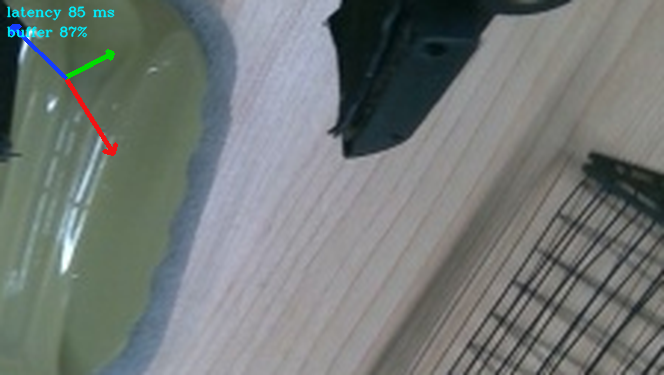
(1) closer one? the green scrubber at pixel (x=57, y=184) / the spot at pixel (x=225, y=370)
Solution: green scrubber at pixel (x=57, y=184)
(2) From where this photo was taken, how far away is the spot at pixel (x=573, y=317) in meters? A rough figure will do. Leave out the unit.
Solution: 0.24
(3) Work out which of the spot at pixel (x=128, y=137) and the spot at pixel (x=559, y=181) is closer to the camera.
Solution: spot at pixel (x=128, y=137)
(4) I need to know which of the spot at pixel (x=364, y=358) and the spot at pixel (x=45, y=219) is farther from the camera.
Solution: spot at pixel (x=364, y=358)
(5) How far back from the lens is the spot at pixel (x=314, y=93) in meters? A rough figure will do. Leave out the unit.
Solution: 0.20
